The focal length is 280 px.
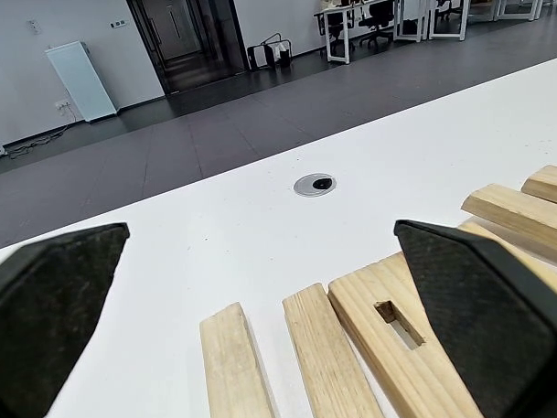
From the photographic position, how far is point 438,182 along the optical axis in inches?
14.24

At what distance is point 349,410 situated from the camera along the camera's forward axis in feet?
0.506

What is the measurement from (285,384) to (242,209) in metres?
0.262

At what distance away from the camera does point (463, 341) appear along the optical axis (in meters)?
0.064

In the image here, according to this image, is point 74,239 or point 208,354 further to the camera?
point 208,354

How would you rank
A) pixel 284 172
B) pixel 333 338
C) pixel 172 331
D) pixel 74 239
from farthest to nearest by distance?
pixel 284 172, pixel 172 331, pixel 333 338, pixel 74 239

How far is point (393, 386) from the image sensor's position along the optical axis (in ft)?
0.518

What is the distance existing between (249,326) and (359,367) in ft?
0.331

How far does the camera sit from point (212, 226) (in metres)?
0.395

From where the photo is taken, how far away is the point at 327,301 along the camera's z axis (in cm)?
22.3

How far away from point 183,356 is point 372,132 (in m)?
0.490

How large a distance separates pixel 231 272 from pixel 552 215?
0.300 metres

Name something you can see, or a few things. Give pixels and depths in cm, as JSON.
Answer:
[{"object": "legs", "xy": [236, 369], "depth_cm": 19.3}]

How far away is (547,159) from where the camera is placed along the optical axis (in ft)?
1.141

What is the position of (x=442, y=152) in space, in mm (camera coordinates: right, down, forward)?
(249, -86, 423)

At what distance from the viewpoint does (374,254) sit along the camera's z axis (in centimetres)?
27.9

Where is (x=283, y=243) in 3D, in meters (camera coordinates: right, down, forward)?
(0.007, 0.042, 0.329)

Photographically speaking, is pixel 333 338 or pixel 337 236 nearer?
pixel 333 338
